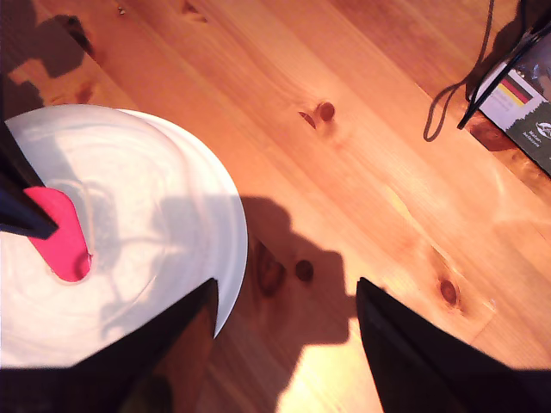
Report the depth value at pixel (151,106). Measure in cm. 31.1
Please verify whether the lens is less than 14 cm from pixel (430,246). no
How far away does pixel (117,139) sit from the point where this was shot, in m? 0.267
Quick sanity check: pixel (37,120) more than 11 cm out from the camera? yes
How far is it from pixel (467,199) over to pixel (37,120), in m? 0.315
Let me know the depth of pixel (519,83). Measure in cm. 28.3
